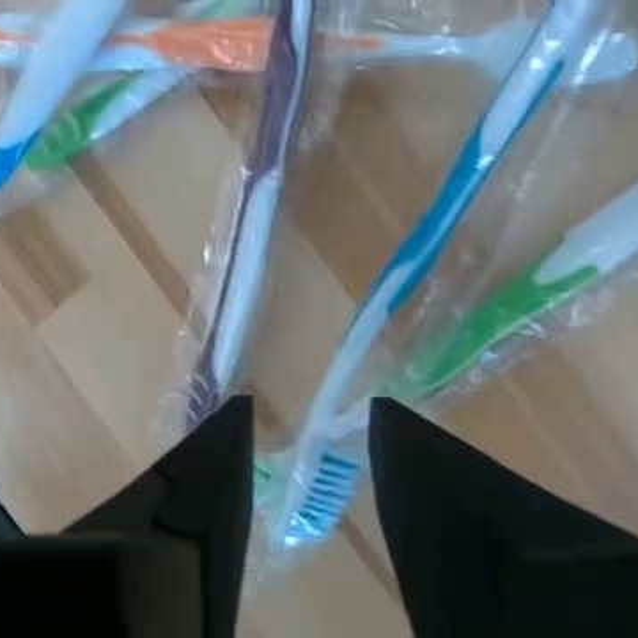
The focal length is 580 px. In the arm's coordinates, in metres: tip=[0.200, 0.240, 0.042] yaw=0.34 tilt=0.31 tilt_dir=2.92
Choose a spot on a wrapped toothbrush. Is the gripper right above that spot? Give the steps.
Wrapped toothbrush: at (408, 328)
Where the gripper would land: (344, 353)
Gap right in the picture ≈ 0.017 m
Gap up in the picture ≈ 0.008 m
Picture right, in the arm's axes = (cos(yaw), sin(yaw)) = (cos(0.34), sin(0.34)) = (0.943, 0.333)
Picture up, in the arm's axes = (-sin(yaw), cos(yaw)) = (-0.333, 0.943)
Move = gap right · picture right + gap up · picture up = 0.017 · (0.943, 0.333) + 0.008 · (-0.333, 0.943) = (0.013, 0.013) m
Goal = tip + move = (0.200, 0.240) + (0.013, 0.013) = (0.213, 0.253) m
Distance to move = √(0.013² + 0.013²) = 0.018 m
Lined up (within 0.02 m)? 0.018 < 0.02, so yes
